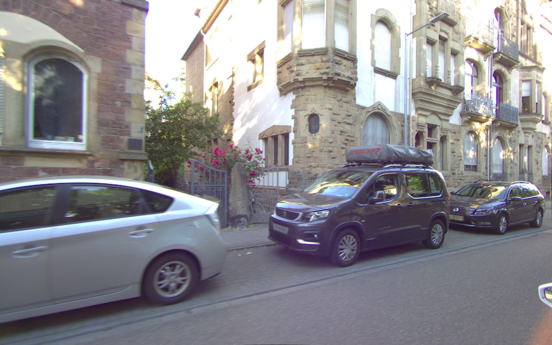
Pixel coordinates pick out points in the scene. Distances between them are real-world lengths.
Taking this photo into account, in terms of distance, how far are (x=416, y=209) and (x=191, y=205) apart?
15.4ft

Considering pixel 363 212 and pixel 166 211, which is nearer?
pixel 166 211

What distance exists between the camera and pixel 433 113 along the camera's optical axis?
13192mm

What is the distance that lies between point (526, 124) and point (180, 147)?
2139 cm

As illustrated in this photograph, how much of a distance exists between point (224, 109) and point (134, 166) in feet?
36.9

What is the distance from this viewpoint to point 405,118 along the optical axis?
39.7 feet

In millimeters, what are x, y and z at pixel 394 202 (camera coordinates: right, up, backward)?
(2333, -542, -5679)

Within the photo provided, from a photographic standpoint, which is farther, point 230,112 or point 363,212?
point 230,112

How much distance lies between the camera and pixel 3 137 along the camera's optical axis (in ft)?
17.8

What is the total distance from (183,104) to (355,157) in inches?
411

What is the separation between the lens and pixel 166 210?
3492 millimetres

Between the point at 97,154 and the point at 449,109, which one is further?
the point at 449,109

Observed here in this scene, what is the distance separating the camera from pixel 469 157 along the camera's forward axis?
15.5 m

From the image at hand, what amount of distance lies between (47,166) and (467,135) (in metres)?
17.8

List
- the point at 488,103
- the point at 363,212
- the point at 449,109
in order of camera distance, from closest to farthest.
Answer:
the point at 363,212
the point at 449,109
the point at 488,103

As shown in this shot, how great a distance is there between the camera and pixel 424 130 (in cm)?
1286

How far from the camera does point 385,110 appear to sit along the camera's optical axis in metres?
11.4

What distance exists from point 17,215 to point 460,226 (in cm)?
1061

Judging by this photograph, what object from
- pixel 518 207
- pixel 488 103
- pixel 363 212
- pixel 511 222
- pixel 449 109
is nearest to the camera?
pixel 363 212

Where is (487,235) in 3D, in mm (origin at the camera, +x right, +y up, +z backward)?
(5578, -1568, -7558)

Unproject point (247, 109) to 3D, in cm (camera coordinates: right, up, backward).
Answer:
(-149, 299, -1356)

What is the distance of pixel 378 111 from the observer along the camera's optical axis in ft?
37.2

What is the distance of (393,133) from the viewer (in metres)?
11.7
